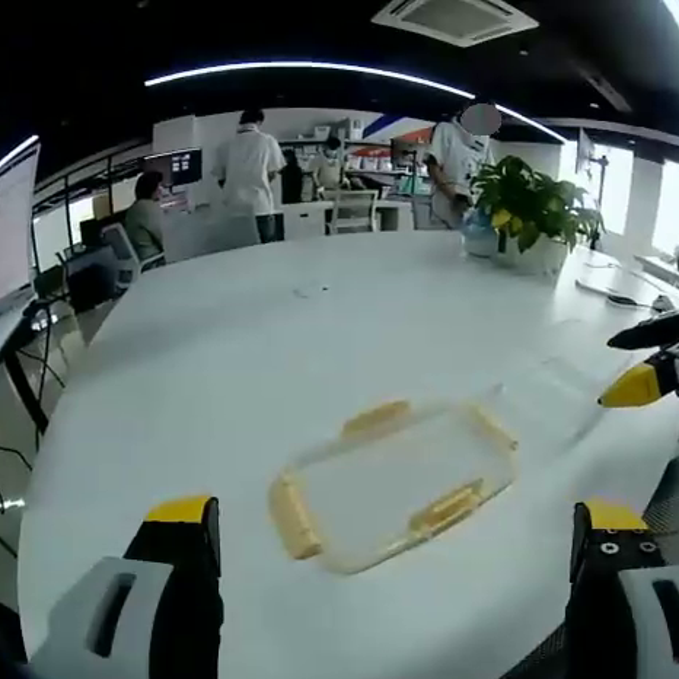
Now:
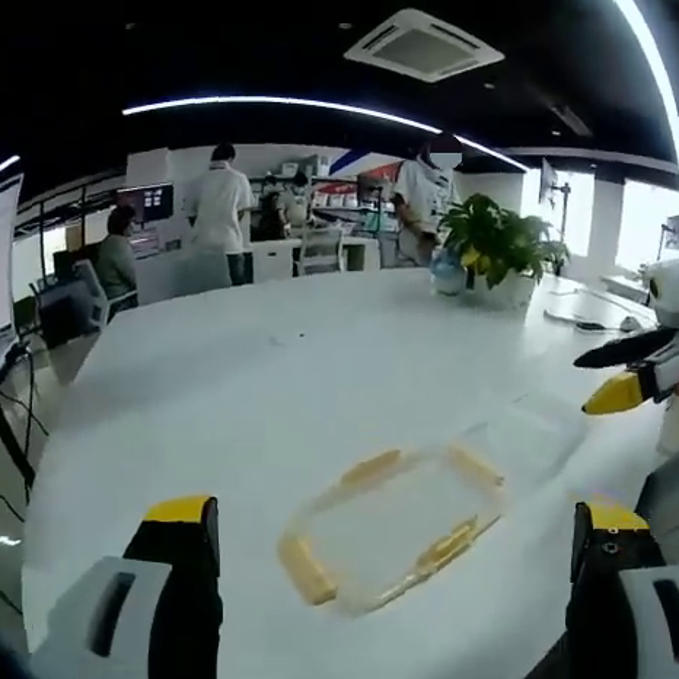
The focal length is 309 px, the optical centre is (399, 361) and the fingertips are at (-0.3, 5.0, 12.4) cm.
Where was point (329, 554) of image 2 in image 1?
[320, 507]
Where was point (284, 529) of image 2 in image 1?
[276, 477]
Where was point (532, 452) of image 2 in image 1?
[551, 418]
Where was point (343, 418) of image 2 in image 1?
[355, 369]
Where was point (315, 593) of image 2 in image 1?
[299, 547]
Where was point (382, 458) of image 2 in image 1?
[388, 408]
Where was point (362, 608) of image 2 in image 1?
[348, 568]
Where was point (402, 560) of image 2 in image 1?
[396, 521]
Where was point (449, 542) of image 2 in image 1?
[447, 506]
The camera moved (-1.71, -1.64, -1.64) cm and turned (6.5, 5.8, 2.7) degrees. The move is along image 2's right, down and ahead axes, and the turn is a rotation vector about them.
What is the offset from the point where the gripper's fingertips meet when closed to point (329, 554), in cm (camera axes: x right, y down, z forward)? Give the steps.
Same point in image 1: (320, 507)
Lens distortion: too large to triangulate
Depth by eye ≈ 19.6 cm
Right of the camera ≈ -5.3 cm
Down from the camera ≈ 14.6 cm
Offset = (right, down, depth) - fingertips = (-5.3, 14.6, 19.6) - (-0.3, 5.0, 12.4) = (-5.0, 9.6, 7.2) cm
Between the fingers? no
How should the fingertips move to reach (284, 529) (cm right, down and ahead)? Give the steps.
Same point in image 1: (276, 477)
Lens distortion: too large to triangulate
Depth by eye ≈ 21.1 cm
Right of the camera ≈ -9.3 cm
Down from the camera ≈ 13.7 cm
Offset = (right, down, depth) - fingertips = (-9.3, 13.7, 21.1) - (-0.3, 5.0, 12.4) = (-9.0, 8.7, 8.7) cm
Between the fingers? no
